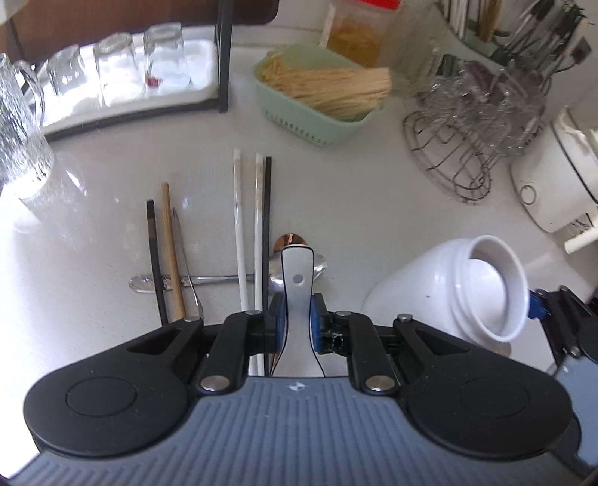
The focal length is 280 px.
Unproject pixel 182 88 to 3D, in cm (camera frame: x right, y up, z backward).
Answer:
(-14.3, 18.1, -29.1)

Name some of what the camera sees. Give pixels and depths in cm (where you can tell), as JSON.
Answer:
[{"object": "white ceramic spoon", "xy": [297, 269]}, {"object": "copper spoon", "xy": [290, 239]}, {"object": "metal spoon", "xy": [209, 279], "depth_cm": 21.7}]

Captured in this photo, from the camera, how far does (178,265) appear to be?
0.715 feet

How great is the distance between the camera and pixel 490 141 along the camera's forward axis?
340 millimetres

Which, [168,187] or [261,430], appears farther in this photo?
[168,187]

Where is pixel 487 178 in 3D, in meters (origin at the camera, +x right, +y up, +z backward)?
(0.302, 0.090, -0.367)

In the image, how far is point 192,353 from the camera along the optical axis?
0.076 metres

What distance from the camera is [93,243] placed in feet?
0.673

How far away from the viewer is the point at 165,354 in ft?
0.217

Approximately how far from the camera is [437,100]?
0.953 feet

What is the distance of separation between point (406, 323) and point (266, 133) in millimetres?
265

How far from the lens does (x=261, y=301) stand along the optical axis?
0.218 metres

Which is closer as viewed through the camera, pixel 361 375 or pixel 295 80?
pixel 361 375

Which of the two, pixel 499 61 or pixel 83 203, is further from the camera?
pixel 499 61

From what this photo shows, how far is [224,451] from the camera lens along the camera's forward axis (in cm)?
3.9

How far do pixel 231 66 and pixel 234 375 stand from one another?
0.409m

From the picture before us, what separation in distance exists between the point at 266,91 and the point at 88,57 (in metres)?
0.242

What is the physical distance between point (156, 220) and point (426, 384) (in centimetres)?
24.1
